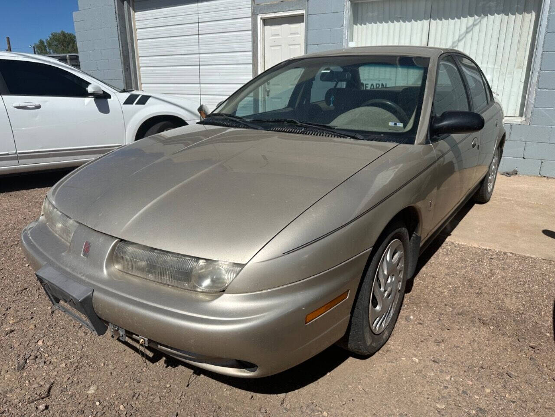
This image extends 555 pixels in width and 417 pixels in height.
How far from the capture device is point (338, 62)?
328 cm

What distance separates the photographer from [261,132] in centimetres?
291

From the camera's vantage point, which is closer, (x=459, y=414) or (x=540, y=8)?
(x=459, y=414)

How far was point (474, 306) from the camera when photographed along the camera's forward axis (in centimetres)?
288

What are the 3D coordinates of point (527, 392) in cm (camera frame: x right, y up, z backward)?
(121, -89, -212)

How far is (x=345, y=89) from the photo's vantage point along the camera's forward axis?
10.0 ft

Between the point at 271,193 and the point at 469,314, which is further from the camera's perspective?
the point at 469,314

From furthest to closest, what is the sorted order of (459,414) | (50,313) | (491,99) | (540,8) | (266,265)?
(540,8)
(491,99)
(50,313)
(459,414)
(266,265)

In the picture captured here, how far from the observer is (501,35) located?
6.13 m

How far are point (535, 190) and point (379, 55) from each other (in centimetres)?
349

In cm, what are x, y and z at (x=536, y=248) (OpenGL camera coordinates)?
(224, -34, -379)

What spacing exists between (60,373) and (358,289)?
158cm

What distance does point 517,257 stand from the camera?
362cm

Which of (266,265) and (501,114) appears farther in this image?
(501,114)

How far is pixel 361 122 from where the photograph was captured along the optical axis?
2832 millimetres

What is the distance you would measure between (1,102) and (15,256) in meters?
2.38

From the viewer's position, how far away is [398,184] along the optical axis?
224cm

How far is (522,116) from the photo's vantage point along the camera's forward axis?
20.3 feet

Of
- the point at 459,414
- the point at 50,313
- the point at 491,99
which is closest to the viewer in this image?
the point at 459,414

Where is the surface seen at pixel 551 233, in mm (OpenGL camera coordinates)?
(2576, -234, -4121)

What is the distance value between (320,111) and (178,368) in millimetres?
1846

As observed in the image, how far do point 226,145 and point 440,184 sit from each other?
1.37 m

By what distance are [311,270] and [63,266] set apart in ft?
3.86
